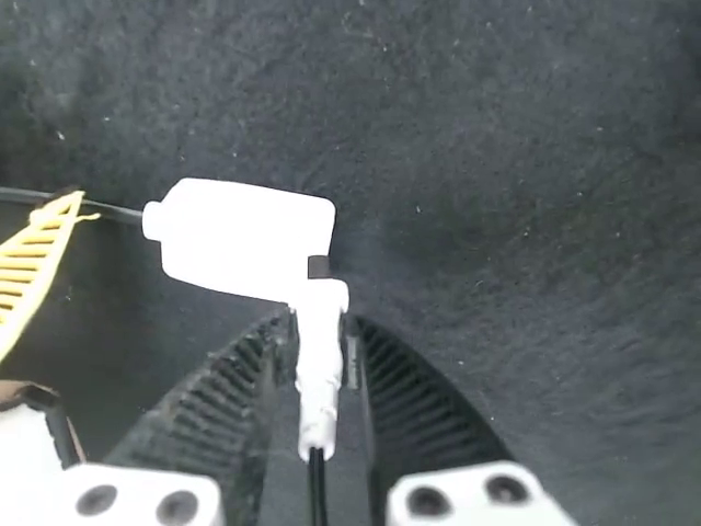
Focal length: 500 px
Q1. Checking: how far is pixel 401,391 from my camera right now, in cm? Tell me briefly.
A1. Measured from the camera, pixel 401,391 is 9.8 cm away.

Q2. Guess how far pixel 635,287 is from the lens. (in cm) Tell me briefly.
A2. Along the camera's viewing axis, pixel 635,287 is 16.5 cm out.

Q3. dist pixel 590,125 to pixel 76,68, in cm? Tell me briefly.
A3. Between pixel 590,125 and pixel 76,68, the distance is 14.1 cm.

